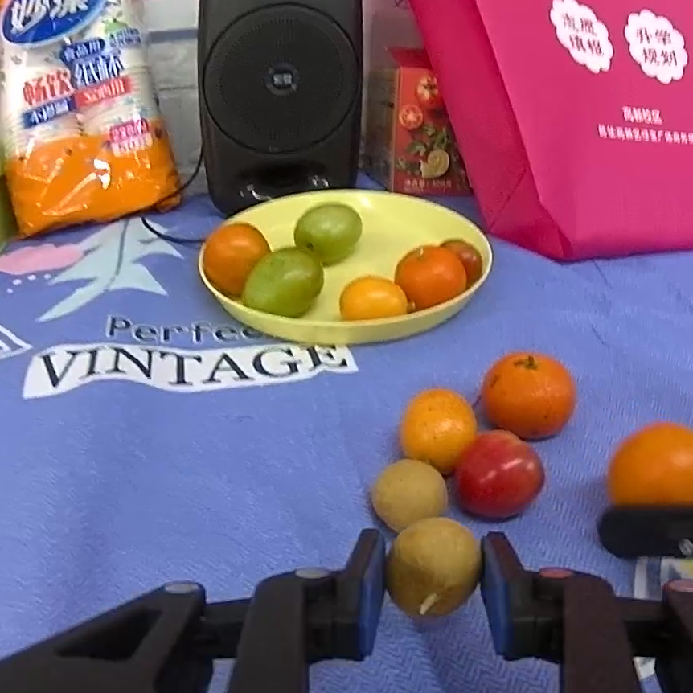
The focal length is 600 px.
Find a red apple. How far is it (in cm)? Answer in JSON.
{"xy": [499, 473], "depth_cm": 20.6}
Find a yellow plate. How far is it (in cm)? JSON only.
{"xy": [467, 293], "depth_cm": 32.7}
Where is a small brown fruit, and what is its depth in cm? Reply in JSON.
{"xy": [432, 566], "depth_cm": 14.0}
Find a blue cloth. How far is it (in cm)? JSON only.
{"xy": [129, 473], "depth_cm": 21.2}
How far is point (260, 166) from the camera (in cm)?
42.3
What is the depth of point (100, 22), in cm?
35.6
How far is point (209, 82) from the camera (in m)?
0.376
